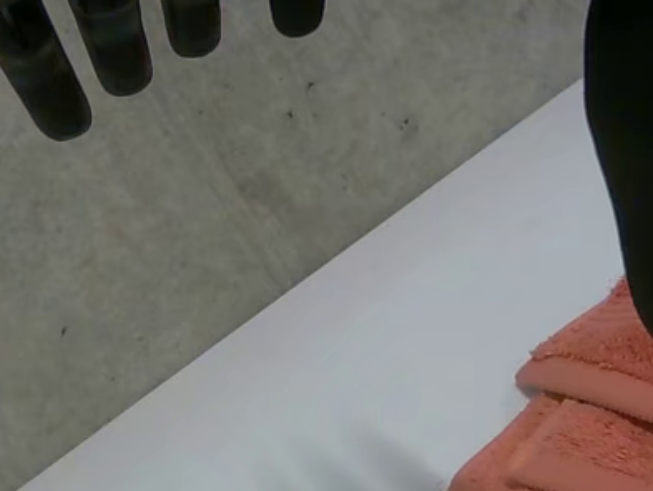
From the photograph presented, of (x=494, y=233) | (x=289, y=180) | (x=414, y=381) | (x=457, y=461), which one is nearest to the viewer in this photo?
(x=457, y=461)

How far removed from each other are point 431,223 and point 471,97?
0.217 metres

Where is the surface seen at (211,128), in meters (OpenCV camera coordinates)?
(-0.115, -0.116, 0.659)

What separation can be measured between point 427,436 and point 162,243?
1.307 ft

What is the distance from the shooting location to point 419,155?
747 millimetres

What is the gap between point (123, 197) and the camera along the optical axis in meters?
0.632

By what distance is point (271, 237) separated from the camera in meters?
0.689

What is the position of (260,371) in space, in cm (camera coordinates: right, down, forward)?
(-5.5, 10.4, 53.3)

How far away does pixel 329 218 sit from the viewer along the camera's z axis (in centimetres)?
71.2

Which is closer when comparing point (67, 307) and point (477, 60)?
point (67, 307)

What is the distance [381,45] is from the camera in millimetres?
722

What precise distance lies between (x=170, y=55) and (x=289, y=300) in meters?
0.267

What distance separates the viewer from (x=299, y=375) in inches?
18.99

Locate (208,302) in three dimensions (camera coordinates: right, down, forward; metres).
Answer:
(-0.121, 0.059, 0.668)

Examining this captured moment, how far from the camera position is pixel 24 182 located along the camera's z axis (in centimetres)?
59.9

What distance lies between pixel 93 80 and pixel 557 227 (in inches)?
17.07

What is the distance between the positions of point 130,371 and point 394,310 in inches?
11.77

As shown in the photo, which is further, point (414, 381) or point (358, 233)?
point (358, 233)

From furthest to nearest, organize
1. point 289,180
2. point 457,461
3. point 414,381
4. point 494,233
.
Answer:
point 289,180, point 494,233, point 414,381, point 457,461

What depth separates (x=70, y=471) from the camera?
572mm

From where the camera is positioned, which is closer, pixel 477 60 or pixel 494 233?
pixel 494 233

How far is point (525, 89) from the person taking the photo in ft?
2.604

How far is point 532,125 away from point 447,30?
14.3cm
